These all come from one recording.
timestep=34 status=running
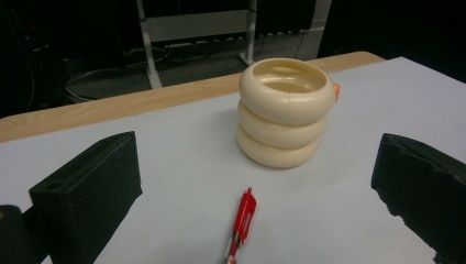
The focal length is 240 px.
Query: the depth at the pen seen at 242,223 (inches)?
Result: 8.8 inches
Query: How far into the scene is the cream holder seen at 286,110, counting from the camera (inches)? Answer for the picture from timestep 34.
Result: 8.9 inches
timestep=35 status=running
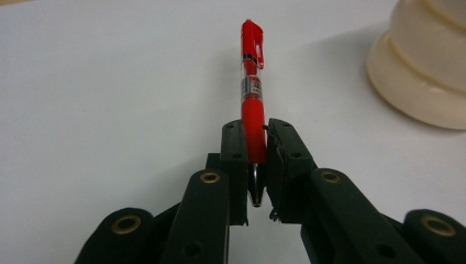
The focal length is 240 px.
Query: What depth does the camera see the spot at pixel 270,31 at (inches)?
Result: 9.4 inches
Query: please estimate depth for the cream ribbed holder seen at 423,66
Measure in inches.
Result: 5.8 inches
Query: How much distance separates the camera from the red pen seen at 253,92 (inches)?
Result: 5.0 inches
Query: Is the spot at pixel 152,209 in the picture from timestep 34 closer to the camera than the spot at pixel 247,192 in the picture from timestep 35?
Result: Nope
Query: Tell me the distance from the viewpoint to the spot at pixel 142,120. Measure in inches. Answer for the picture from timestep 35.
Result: 6.8 inches
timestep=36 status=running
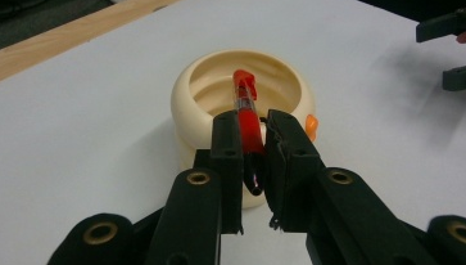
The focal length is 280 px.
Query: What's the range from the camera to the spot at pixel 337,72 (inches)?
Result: 14.5 inches
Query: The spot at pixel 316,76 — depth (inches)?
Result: 14.2 inches
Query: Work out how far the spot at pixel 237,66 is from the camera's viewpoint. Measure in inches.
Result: 9.1 inches
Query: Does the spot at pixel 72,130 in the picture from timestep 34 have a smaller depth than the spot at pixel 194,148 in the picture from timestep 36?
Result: Nope
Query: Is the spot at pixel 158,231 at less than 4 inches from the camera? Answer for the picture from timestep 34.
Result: Nope
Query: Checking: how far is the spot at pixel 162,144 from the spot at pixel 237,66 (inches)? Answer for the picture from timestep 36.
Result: 4.4 inches
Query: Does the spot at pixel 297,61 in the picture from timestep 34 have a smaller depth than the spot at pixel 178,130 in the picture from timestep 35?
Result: Nope
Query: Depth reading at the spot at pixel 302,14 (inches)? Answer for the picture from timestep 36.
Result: 18.0 inches
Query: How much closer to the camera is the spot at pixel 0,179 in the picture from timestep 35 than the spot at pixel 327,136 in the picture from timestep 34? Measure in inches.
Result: 7.4 inches
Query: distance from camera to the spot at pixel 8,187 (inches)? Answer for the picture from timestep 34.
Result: 9.9 inches
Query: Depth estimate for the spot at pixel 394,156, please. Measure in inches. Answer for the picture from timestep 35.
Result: 6.3 inches
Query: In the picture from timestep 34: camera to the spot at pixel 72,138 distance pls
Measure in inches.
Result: 12.3 inches
